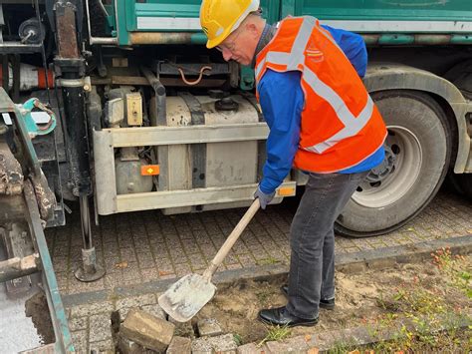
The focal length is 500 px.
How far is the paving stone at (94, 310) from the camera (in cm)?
300.0
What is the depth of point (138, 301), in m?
3.059
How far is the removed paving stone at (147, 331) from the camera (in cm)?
261.1
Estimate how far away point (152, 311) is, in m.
2.948
